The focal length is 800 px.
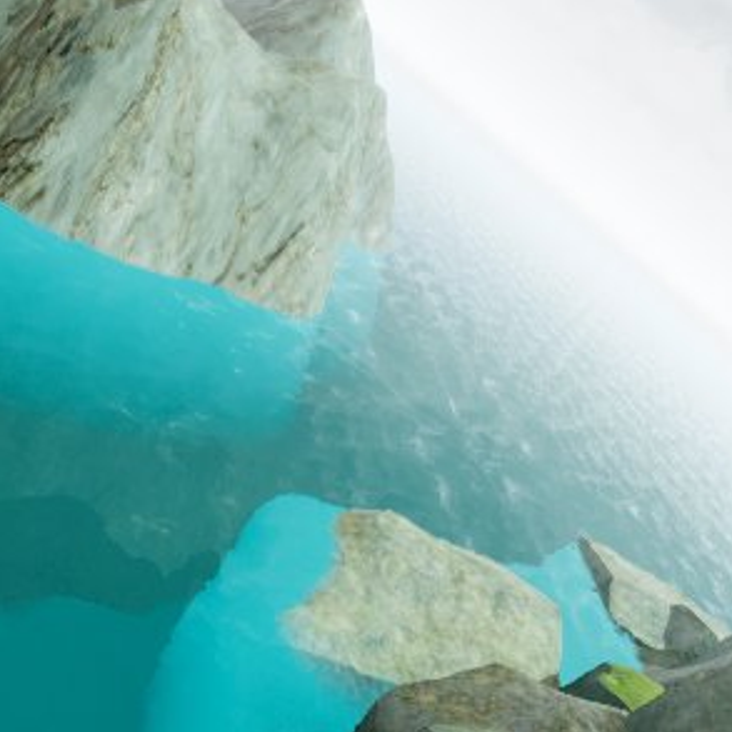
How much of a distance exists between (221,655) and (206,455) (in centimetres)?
1258

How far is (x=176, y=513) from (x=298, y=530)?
347 inches

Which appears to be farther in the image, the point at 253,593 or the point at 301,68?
the point at 301,68

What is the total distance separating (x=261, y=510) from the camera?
18.2 meters

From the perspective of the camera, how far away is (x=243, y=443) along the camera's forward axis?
87.4 feet

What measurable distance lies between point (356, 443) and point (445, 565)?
68.8ft

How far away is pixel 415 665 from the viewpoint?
615 inches

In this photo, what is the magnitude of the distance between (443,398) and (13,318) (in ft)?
134

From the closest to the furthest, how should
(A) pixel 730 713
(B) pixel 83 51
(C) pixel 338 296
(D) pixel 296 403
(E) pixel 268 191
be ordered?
(A) pixel 730 713
(B) pixel 83 51
(E) pixel 268 191
(D) pixel 296 403
(C) pixel 338 296

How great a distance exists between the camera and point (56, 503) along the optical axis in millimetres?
20982

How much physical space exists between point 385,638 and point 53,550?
400 inches

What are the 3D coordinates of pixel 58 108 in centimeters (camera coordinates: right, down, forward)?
(-731, -606, 1803)

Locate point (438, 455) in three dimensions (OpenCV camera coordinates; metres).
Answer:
(4.55, 6.12, 55.36)

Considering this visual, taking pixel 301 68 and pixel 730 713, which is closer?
pixel 730 713

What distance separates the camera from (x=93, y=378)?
21091 mm

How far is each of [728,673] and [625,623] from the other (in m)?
11.2

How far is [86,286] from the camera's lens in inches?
786

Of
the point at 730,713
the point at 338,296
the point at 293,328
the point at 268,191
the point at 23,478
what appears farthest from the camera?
the point at 338,296

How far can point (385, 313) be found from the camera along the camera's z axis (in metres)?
62.4

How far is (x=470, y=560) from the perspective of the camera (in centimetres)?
1934

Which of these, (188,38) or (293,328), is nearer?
(188,38)

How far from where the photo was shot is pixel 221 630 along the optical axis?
45.2ft

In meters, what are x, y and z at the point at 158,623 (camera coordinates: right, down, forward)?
(-4.64, 5.67, 17.25)
